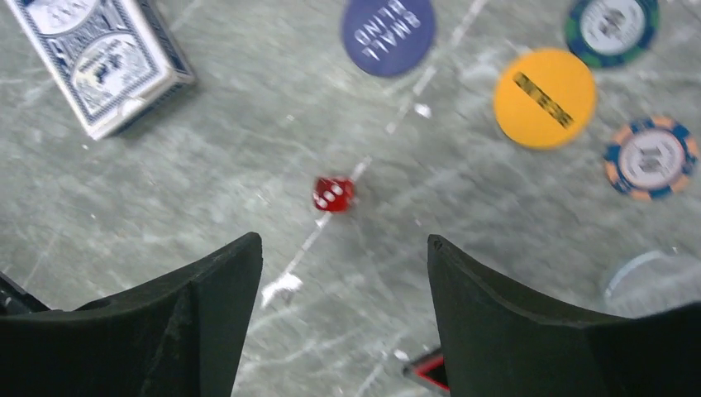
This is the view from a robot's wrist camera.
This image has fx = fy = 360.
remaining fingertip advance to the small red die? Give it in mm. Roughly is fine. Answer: 39
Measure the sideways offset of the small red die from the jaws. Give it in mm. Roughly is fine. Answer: left by 8
